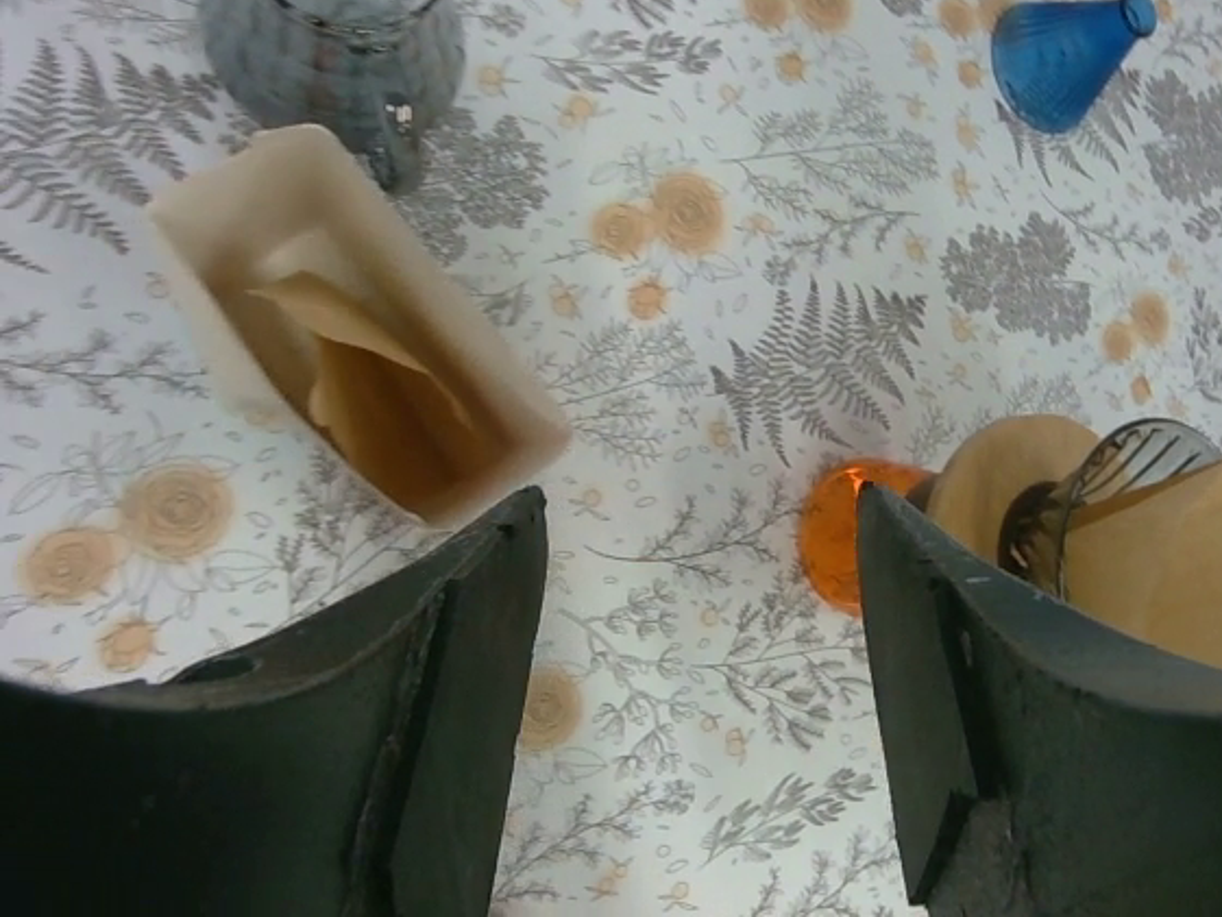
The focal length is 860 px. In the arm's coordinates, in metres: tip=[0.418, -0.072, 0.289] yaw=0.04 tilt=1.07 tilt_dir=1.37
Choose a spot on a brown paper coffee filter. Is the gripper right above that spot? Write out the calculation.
Brown paper coffee filter: pixel (395, 421)
Spot straight below the gripper: (470, 522)
Offset right in the picture ≈ -0.037 m
Offset up in the picture ≈ 0.042 m
Picture right, in the arm's axes = (cos(yaw), sin(yaw)) = (cos(0.04), sin(0.04)) = (0.999, 0.040)
Picture up, in the arm's axes = (-sin(yaw), cos(yaw)) = (-0.040, 0.999)
Move = offset right * picture right + offset up * picture up = -0.037 * (0.999, 0.040) + 0.042 * (-0.040, 0.999) = (-0.039, 0.040) m
New position = tip + move = (0.418, -0.072) + (-0.039, 0.040) = (0.379, -0.032) m
Length of the move = sqrt((-0.039)^2 + 0.040^2) = 0.056 m
Lined up (within 0.02 m)? 0.056 >= 0.02, so no
